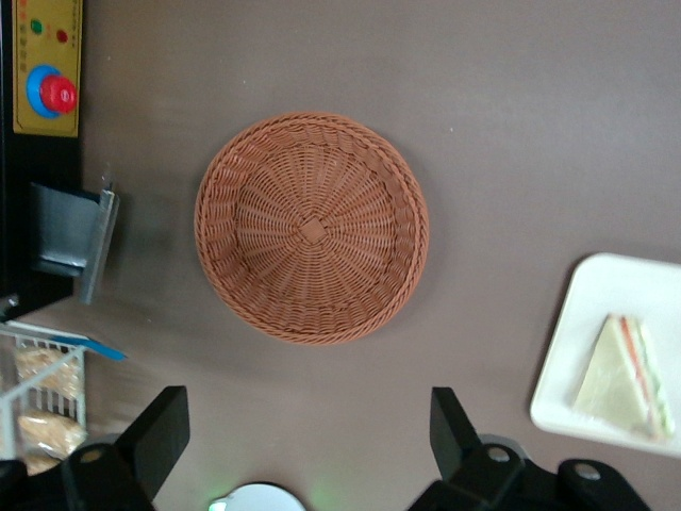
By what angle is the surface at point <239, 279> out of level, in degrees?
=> 55
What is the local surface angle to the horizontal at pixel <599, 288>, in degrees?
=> 1
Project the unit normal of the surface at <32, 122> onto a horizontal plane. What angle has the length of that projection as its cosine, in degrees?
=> 1
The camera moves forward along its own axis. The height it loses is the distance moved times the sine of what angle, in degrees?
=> 73
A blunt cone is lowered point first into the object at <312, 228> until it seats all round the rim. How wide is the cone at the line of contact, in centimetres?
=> 27.3
